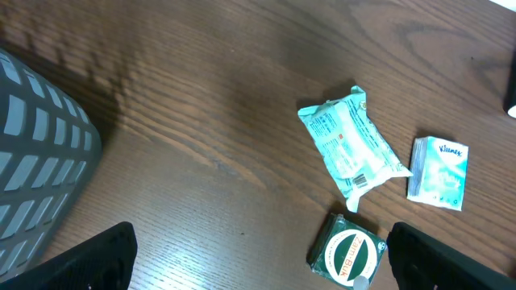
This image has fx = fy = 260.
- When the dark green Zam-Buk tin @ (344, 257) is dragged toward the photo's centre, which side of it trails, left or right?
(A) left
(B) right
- (B)
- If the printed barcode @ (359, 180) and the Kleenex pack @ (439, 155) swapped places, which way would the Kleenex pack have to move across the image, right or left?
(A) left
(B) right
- (A)
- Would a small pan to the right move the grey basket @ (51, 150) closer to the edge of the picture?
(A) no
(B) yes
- (B)
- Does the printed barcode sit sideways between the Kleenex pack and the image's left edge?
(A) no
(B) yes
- (B)
